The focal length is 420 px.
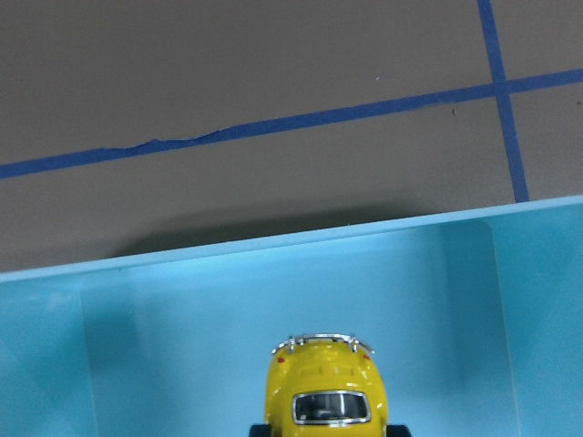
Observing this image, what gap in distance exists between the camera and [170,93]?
0.309 m

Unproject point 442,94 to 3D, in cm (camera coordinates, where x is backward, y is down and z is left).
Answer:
(-31.2, -9.1, -11.2)

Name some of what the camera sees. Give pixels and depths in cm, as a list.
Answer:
- car (323, 387): 14.5 cm

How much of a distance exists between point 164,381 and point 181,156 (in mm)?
163

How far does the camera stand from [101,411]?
0.991 feet

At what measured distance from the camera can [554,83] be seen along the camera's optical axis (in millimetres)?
315

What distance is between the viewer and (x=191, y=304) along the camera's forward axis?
0.303m

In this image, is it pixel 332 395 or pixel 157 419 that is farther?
pixel 157 419

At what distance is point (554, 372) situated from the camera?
259 millimetres

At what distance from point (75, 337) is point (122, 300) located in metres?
0.040

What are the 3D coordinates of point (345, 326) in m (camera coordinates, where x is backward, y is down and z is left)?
(-0.305, 0.080, -0.039)

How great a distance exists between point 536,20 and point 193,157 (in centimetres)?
27.8

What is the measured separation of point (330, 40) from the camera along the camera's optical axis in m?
0.312

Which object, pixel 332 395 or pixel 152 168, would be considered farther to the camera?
pixel 152 168

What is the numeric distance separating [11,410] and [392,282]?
0.825ft

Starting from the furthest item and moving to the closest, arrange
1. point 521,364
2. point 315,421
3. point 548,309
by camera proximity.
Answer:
1. point 521,364
2. point 548,309
3. point 315,421

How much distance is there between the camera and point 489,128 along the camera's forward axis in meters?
0.313

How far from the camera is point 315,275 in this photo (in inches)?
12.02
